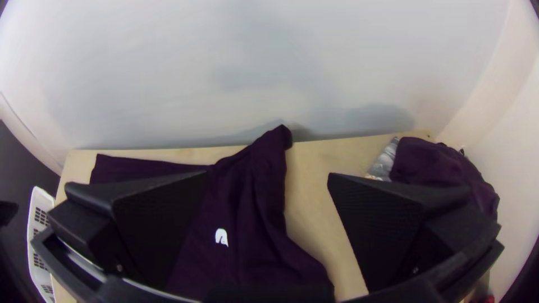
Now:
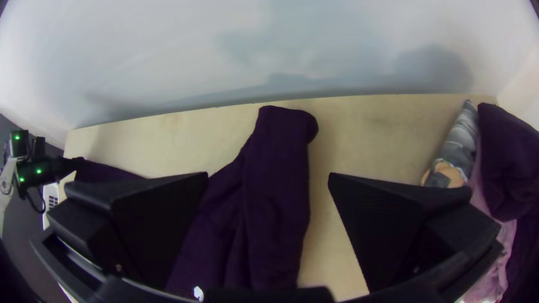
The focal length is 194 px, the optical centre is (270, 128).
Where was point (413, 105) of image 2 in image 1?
[354, 144]
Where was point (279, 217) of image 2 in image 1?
[267, 210]
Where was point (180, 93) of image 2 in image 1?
[192, 135]
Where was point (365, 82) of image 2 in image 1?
[323, 132]
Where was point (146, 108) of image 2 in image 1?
[159, 143]
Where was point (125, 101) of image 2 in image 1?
[143, 134]
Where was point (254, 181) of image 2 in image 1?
[251, 189]
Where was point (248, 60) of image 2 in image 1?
[245, 117]
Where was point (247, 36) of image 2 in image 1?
[247, 102]
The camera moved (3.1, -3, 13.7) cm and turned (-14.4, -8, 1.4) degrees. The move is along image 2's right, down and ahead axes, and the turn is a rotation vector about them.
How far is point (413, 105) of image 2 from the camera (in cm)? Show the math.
Same point in image 1: (354, 144)
Lens distortion: too large to triangulate
Estimated depth: about 21.1 cm
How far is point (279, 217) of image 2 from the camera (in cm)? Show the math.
Same point in image 1: (267, 210)
Lens distortion: too large to triangulate
Estimated depth: about 17.0 cm
